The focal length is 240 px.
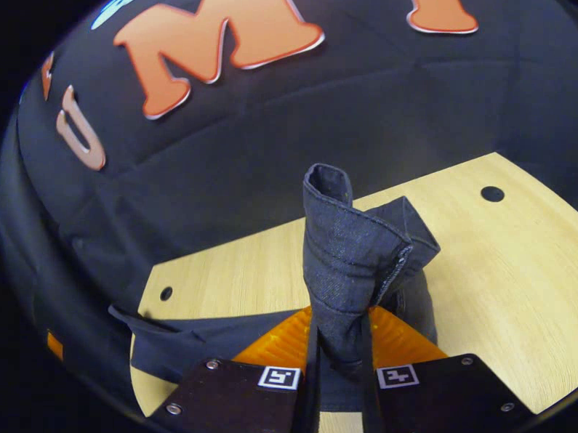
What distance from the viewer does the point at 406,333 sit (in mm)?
89

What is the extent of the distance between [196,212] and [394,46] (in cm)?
57.3

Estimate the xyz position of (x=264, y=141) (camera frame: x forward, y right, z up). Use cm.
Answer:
(40.6, -4.9, 15.4)

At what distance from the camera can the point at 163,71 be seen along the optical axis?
0.290 meters

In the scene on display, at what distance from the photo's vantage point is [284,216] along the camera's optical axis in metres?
0.549

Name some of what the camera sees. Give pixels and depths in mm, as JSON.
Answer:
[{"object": "jeans", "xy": [195, 340], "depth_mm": 368}, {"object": "table", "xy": [523, 268], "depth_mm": 210}]

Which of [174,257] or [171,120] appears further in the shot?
[174,257]

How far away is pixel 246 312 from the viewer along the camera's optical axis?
0.408m

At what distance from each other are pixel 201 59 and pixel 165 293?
0.643 metres

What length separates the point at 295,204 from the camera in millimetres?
521

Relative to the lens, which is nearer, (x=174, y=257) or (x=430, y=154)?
(x=430, y=154)

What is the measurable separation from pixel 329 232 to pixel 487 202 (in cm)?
45.3

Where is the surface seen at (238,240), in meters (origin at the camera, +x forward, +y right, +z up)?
(0.604, -0.136, -0.073)

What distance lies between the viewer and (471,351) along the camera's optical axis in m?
0.177

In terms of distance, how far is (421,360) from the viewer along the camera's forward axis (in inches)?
2.60

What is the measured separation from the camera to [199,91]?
0.327 metres

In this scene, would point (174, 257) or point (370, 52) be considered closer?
point (370, 52)

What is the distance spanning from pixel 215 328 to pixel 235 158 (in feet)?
1.190
